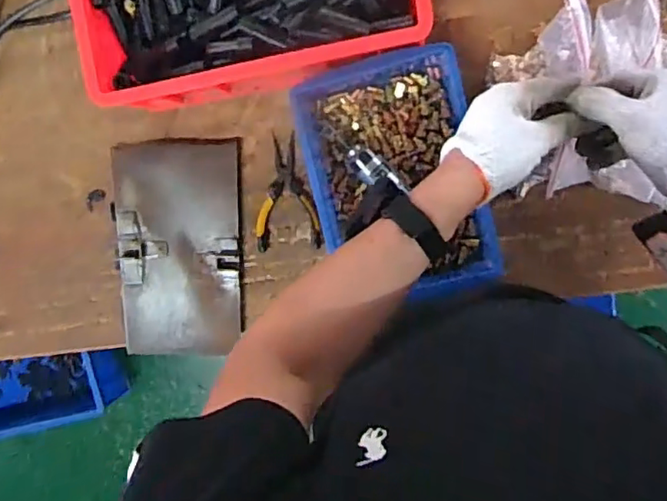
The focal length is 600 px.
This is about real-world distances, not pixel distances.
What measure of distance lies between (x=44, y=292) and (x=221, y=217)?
1.035 feet

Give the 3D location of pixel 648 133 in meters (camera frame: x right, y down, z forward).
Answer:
(0.270, -0.100, 0.516)

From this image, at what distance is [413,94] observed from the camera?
2.601 ft

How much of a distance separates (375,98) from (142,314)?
17.74 inches

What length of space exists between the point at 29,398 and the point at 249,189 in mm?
1330

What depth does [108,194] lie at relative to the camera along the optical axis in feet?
2.893

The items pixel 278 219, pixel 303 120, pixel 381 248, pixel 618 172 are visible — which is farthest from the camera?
pixel 278 219

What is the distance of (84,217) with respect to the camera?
2.930 ft

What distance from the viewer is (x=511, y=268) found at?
0.820m

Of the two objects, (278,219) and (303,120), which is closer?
(303,120)

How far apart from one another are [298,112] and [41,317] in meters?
0.526

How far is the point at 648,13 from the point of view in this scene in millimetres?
574

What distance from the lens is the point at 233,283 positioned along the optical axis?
0.855 m

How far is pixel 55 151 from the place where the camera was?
0.880 meters

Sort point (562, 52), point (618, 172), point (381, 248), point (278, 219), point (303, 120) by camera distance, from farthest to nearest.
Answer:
point (278, 219) → point (303, 120) → point (618, 172) → point (562, 52) → point (381, 248)

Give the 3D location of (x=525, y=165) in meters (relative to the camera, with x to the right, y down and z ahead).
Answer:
(0.173, -0.076, 0.540)

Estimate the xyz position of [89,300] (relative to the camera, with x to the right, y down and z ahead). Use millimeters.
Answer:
(-368, 75, 906)

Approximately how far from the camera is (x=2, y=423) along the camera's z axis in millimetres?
1757

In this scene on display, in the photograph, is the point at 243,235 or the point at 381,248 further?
the point at 243,235

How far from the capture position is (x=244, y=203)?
0.844 metres

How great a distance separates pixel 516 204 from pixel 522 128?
11.21 inches

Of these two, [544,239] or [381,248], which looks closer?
[381,248]

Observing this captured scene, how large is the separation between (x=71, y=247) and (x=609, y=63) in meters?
0.757
